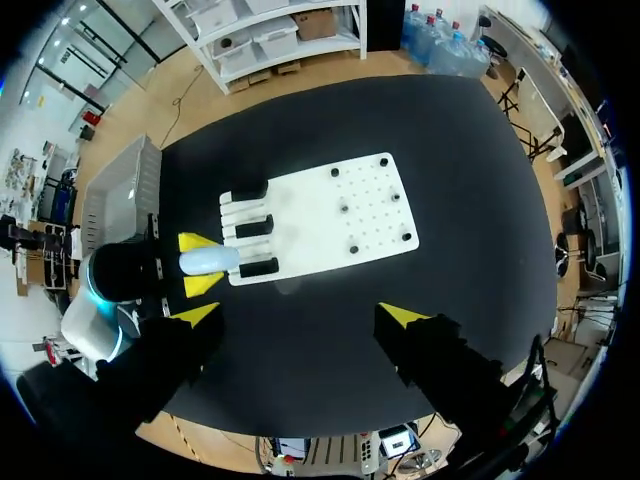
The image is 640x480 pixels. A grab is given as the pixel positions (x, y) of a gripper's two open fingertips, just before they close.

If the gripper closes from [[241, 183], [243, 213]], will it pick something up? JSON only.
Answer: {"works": true}

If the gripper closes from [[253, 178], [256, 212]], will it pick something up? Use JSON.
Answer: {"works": true}

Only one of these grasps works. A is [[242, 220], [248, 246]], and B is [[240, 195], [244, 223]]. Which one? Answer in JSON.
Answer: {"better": "A", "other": "misses"}

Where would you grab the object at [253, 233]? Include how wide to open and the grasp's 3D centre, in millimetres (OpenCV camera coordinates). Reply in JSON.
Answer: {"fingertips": [[257, 217], [261, 243]], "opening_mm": 41, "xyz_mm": [-72, -5, 312]}

